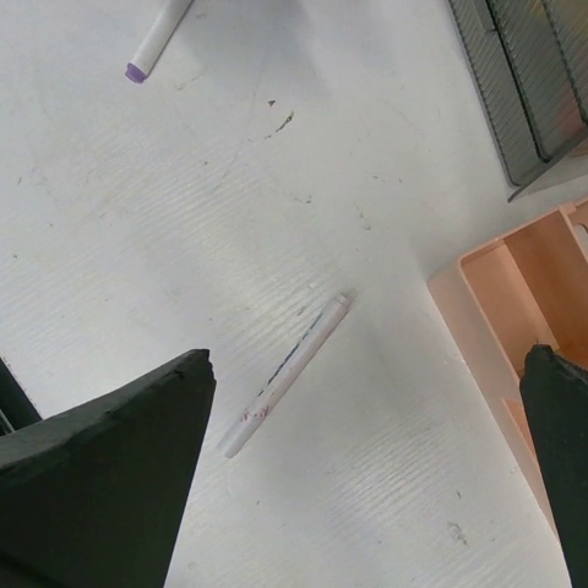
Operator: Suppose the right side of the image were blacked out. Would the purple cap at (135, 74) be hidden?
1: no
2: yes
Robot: 1
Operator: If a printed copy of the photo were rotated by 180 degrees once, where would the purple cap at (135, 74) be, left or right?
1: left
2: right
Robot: 2
